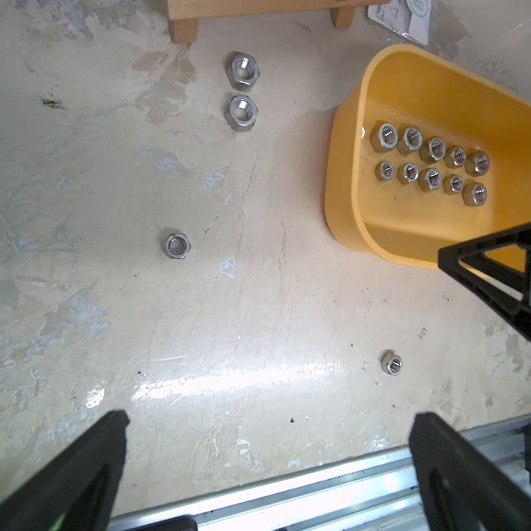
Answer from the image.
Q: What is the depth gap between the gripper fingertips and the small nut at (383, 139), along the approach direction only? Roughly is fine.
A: 0.25 meters
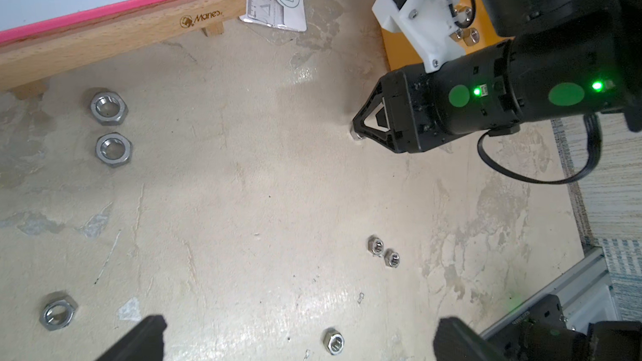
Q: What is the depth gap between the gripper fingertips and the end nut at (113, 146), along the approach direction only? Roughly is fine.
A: 0.15 meters
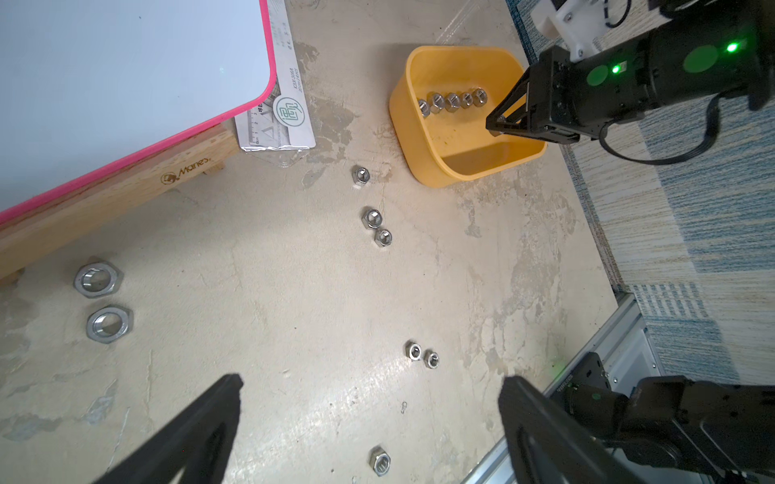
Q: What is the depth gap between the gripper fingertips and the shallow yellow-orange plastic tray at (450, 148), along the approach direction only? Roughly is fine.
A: 0.35 meters
